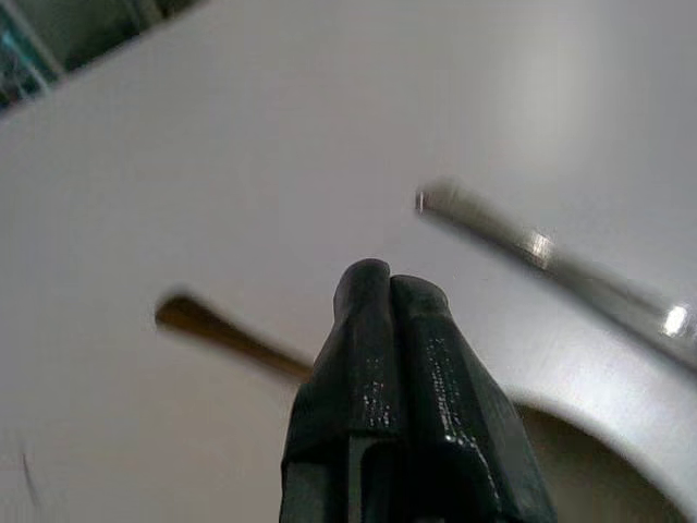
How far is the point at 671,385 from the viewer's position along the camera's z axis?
129 mm

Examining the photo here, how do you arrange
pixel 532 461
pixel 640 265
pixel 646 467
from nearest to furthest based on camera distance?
pixel 532 461
pixel 646 467
pixel 640 265

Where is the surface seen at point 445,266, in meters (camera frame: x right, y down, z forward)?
(0.039, 0.001, 0.180)

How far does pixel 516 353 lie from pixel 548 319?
0.018 meters

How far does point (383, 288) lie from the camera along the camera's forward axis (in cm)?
8.9

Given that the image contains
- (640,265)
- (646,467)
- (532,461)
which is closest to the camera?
(532,461)

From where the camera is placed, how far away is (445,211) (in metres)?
0.198

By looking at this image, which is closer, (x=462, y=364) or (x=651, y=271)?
(x=462, y=364)

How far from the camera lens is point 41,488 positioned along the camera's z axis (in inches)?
6.39

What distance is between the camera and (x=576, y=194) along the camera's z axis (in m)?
0.186

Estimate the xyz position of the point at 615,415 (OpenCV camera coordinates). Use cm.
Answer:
(7.8, 4.4, 12.8)

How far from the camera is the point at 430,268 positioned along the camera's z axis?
0.596 ft

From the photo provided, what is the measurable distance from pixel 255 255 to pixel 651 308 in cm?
16.2

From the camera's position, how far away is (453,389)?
0.062 meters

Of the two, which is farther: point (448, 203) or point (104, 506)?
point (448, 203)

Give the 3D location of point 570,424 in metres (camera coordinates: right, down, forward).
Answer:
(0.065, 0.048, 0.130)

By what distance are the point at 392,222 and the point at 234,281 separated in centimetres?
7.8

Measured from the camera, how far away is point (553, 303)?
158mm

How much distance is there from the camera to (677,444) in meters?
0.119

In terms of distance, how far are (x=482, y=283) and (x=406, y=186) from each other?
6.9cm

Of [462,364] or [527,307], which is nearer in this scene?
[462,364]

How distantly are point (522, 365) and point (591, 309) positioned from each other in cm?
3.2

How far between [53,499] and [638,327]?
210mm
